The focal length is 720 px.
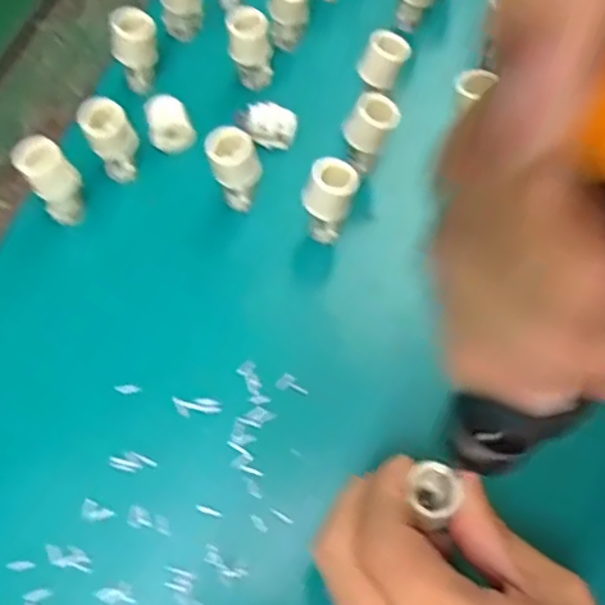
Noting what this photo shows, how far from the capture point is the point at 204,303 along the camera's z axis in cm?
32.8

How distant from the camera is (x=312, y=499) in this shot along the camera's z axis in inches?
11.20

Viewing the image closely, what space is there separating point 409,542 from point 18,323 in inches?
7.49

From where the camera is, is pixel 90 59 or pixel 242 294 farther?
pixel 90 59

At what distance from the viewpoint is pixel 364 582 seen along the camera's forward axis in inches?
8.67

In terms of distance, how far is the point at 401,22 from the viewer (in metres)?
0.399

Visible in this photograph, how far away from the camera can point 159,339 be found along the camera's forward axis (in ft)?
1.038

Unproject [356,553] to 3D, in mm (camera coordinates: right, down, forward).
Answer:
(17, 78, 226)

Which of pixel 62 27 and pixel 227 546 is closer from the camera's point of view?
pixel 227 546

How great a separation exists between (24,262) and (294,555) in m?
0.175

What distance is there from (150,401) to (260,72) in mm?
182

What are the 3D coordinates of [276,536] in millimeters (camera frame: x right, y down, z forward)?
(-10, 89, 277)

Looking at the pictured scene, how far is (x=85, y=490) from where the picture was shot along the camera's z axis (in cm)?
28.2

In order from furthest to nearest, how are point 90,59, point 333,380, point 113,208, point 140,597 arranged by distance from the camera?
point 90,59
point 113,208
point 333,380
point 140,597

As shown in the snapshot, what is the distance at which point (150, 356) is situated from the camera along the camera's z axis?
311mm

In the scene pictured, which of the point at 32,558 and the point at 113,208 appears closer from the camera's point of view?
the point at 32,558

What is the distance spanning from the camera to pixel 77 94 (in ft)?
1.229

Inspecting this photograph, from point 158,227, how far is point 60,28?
0.142m

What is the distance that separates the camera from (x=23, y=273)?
32.4cm

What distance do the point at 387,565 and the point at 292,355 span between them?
11.5cm

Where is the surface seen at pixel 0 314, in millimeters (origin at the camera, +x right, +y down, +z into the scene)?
(-131, 5, 313)

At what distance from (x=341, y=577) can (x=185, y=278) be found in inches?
6.25

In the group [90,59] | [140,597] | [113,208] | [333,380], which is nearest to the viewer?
[140,597]
